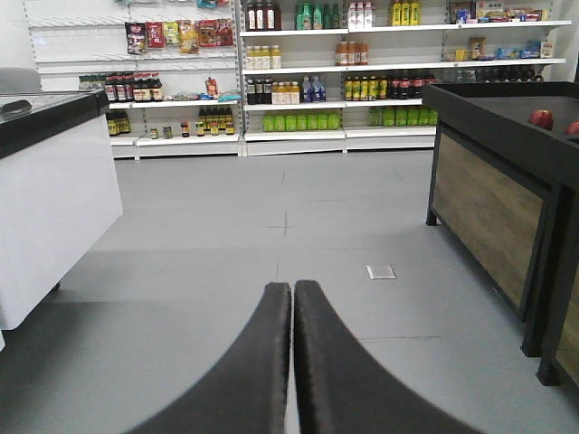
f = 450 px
depth to the dark display stand at (x=488, y=190) (m): 1.72
point (x=25, y=351) z-depth (m): 1.61
the stocked shelves at (x=361, y=71) distance from lens (m): 4.06
distance camera to point (x=211, y=307) (m): 1.81
the stocked shelves at (x=361, y=71) → the dark display stand at (x=488, y=190) length (m): 2.61
point (x=368, y=162) z distance from camera (m): 3.69
point-to-point distance point (x=515, y=92)–point (x=211, y=307) (m): 1.83
